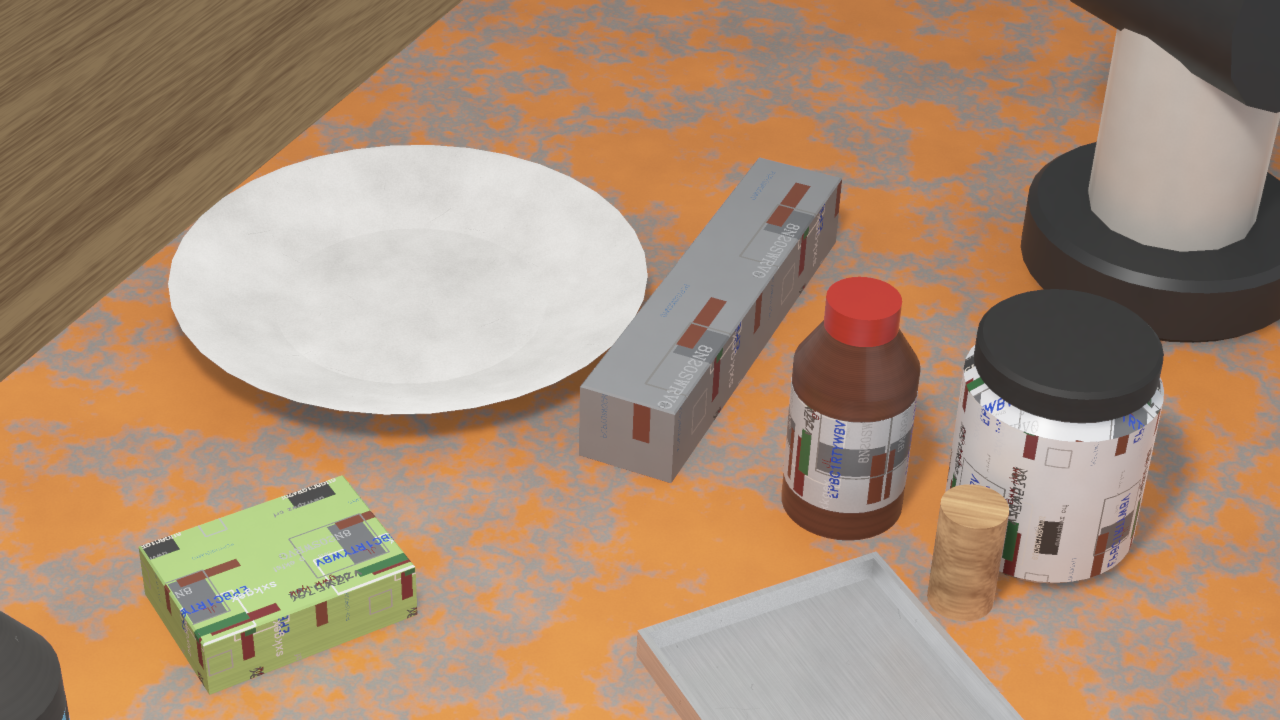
**Question:** From where the camera sits, does the cylinder at (967, 552) lie nearer than the plate at (407, 279)? (Y/N)
**Answer:** Y

**Question:** From where this photo was taken, how far away is the surface at (499, 353) in mm? A rough figure will do. Digits only.
**Answer:** 1004

**Question:** distance from camera to the surface at (487, 151) in mm? A rough figure will do. Digits only.
**Answer:** 1107

